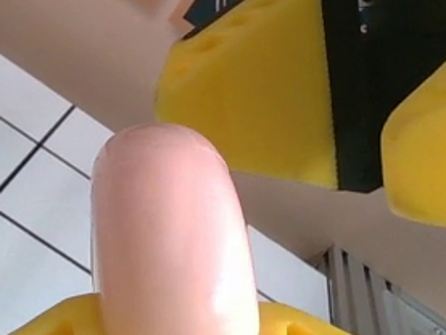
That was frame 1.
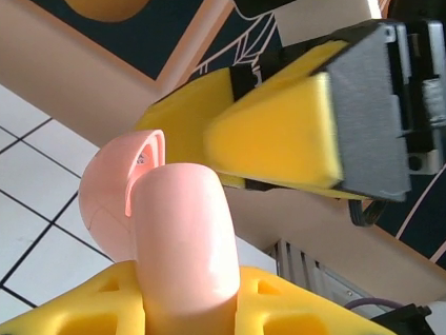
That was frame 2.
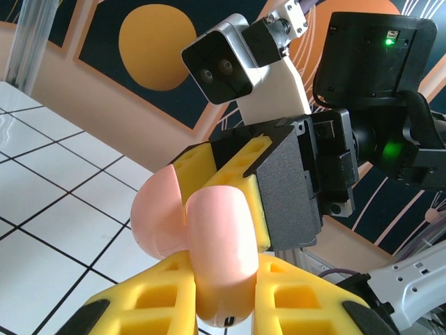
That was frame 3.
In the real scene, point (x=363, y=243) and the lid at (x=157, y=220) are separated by seventy-one centimetres, point to point.
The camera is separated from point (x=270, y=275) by seven centimetres.
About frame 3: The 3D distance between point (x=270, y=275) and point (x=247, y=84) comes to eleven centimetres.
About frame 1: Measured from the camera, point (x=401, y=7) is eighteen centimetres away.
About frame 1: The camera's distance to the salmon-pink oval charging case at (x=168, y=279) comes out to eight centimetres.
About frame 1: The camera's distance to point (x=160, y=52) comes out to sixty-five centimetres.
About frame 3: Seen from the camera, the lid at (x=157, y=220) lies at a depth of twelve centimetres.
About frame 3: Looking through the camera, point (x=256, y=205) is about eleven centimetres away.
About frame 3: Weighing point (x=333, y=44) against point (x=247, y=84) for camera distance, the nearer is point (x=247, y=84).
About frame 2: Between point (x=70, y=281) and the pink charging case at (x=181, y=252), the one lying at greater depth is point (x=70, y=281).
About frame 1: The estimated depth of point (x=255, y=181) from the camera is seventy centimetres.
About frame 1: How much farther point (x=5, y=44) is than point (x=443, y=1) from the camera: forty-nine centimetres.
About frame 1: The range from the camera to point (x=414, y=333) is sixty-seven centimetres.
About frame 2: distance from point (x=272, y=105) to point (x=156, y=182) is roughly five centimetres
